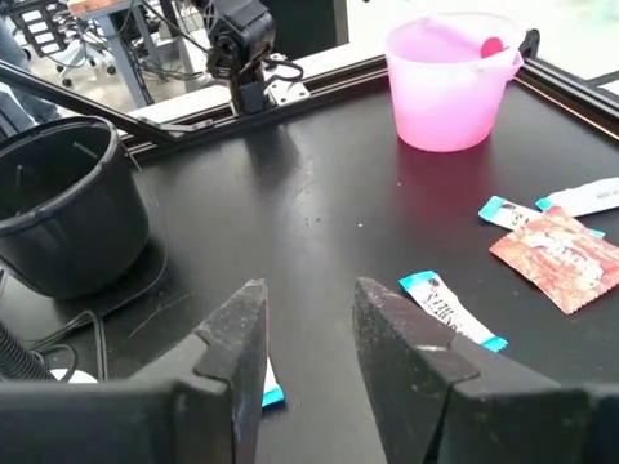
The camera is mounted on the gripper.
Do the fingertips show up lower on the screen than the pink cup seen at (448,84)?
Yes.

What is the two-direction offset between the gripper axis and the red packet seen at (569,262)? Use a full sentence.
It's 23.8 cm to the right and 9.2 cm down in the gripper's frame.

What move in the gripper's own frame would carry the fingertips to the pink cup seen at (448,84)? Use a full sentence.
It's 17.1 cm to the right, 4.5 cm up and 36.0 cm forward.

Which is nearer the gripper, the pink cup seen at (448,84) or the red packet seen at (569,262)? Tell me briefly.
The closer one is the red packet.

